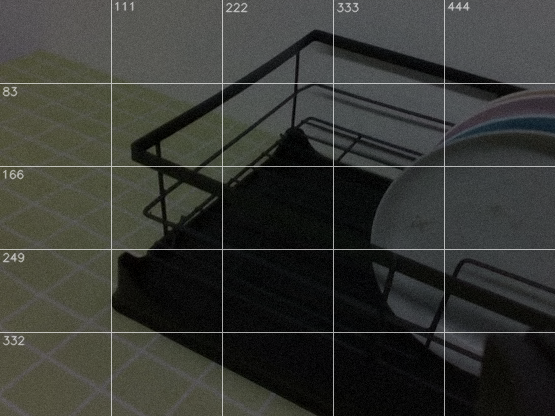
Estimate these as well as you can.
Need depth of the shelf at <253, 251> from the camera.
approx. 50.5 cm
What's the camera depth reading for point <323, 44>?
approx. 61.6 cm
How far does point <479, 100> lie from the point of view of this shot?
approx. 56.9 cm
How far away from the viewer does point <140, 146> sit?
approx. 41.3 cm
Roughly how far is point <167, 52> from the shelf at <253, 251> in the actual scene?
approx. 32.1 cm
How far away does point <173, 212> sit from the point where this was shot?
approx. 55.1 cm
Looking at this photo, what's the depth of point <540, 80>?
approx. 53.5 cm
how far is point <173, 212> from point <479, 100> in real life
approx. 30.6 cm
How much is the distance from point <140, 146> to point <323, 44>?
approx. 27.7 cm
